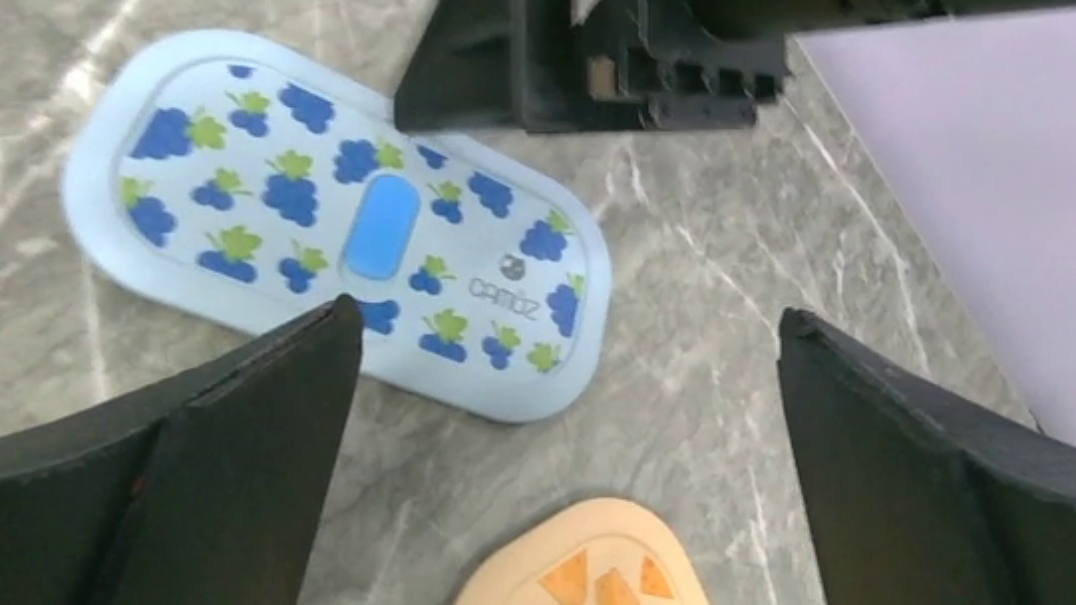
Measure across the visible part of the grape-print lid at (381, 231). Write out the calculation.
Actual size ≈ 19.2 cm
Edges: (87, 125), (605, 312)
Size in the image = √((605 − 87)² + (312 − 125)²) = 551 px
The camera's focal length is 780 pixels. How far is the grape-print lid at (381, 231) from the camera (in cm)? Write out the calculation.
Distance from the camera = focal length × actual size ÷ size in the image = 780 × 19.2 ÷ 551 = 27.2 cm
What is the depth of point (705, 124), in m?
0.206
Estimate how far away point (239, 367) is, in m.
0.106
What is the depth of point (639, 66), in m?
0.178
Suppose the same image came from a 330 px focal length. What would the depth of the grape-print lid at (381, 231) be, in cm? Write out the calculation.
Distance from the camera = focal length × actual size ÷ size in the image = 330 × 19.2 ÷ 551 = 11.5 cm
